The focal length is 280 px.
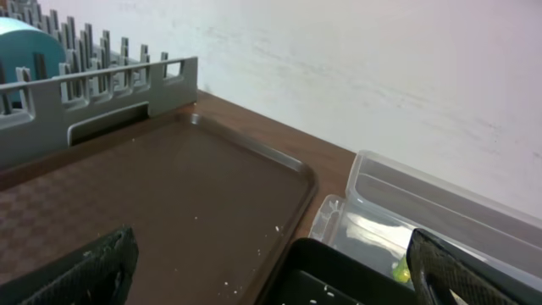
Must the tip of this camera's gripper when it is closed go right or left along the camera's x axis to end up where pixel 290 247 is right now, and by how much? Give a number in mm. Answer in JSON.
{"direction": "right", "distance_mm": 23}

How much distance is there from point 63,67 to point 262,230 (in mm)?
356

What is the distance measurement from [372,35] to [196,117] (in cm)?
36.9

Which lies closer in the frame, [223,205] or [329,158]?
[223,205]

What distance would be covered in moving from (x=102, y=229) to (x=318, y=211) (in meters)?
0.266

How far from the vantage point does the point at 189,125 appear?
51.2 cm

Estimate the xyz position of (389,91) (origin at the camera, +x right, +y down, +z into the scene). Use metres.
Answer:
(0.240, -0.117, 0.540)

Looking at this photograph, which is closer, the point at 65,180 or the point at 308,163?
the point at 65,180

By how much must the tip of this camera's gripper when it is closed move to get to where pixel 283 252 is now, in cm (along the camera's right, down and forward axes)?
(1.7, 8.1, 22.0)

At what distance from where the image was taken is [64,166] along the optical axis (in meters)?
0.341

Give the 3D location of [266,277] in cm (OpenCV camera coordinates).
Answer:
(-0.2, 12.3, 26.7)

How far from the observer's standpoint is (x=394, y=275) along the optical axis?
31.2 centimetres

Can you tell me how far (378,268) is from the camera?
316mm

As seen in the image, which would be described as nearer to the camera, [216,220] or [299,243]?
[299,243]

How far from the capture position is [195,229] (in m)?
0.312

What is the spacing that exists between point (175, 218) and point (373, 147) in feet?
1.438

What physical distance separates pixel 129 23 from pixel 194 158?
50.2 cm

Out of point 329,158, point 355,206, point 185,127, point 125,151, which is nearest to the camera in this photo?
point 355,206

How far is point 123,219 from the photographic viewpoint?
0.298m

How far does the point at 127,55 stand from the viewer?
0.608m

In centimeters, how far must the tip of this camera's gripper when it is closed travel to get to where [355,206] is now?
20.1

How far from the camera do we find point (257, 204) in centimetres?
37.5

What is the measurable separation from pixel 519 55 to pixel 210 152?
0.534 meters

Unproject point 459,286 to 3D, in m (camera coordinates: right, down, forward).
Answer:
(0.046, 0.032, 0.065)

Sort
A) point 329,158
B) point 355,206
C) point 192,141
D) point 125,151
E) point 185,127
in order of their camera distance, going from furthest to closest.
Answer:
point 329,158, point 185,127, point 192,141, point 125,151, point 355,206

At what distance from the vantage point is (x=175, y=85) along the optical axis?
54.3cm

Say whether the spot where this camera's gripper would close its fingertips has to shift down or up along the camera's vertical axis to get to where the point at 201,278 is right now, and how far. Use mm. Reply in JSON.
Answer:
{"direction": "down", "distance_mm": 88}
